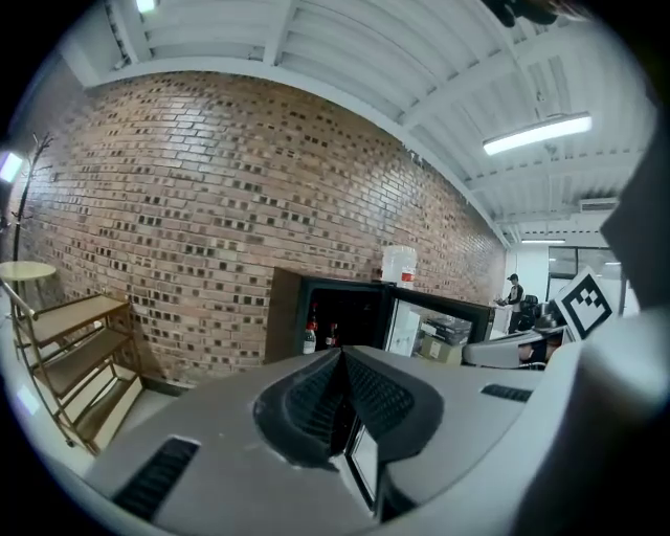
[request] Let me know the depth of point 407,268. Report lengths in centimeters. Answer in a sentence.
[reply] Point 407,268 lies at roughly 105.1 centimeters from the camera.
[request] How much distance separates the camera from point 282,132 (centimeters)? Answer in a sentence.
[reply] Point 282,132 is at a depth of 88.9 centimeters.
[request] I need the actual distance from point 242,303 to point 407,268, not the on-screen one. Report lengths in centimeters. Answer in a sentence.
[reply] As the crow flies, point 242,303 to point 407,268 is 109.1 centimeters.
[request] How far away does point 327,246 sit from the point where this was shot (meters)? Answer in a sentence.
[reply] The camera sees point 327,246 at a depth of 1.070 meters.
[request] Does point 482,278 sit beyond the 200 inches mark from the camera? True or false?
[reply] False.
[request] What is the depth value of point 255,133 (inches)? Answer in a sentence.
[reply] The range from the camera to point 255,133 is 32.1 inches.
